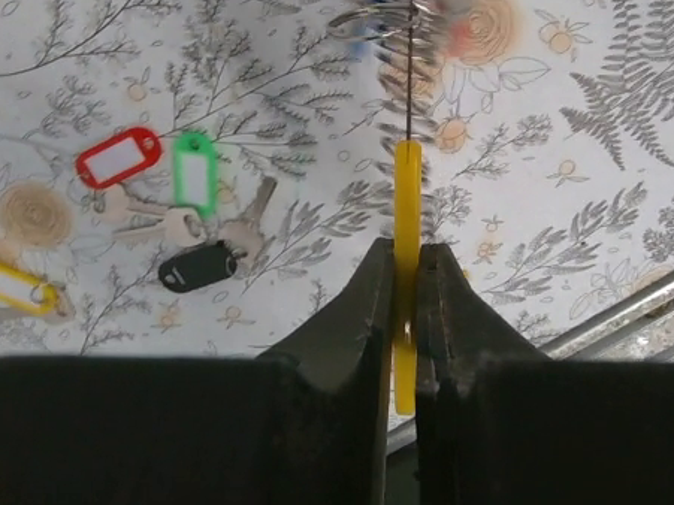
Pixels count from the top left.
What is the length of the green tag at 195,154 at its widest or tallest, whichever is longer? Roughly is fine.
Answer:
around 4 cm
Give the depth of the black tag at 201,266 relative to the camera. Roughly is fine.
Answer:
around 32 cm
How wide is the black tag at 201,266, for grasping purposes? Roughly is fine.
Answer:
around 2 cm
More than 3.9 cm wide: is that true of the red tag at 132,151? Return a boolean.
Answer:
false
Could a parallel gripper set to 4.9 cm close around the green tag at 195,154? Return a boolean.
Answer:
true
